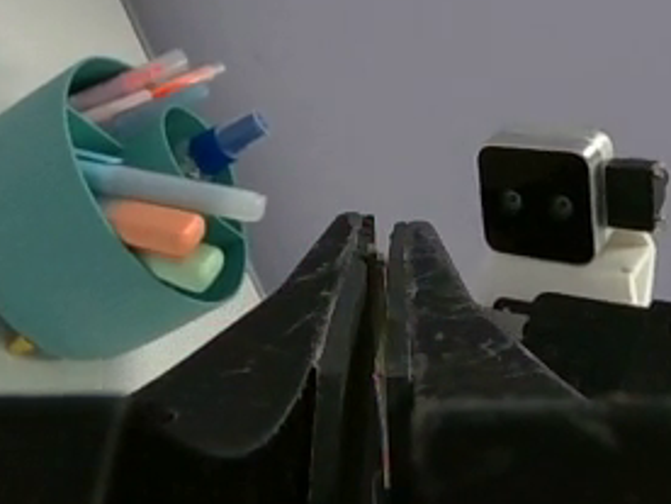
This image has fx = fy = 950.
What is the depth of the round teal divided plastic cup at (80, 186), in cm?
47.5
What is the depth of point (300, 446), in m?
0.069
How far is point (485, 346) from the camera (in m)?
0.091
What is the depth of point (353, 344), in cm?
10.9
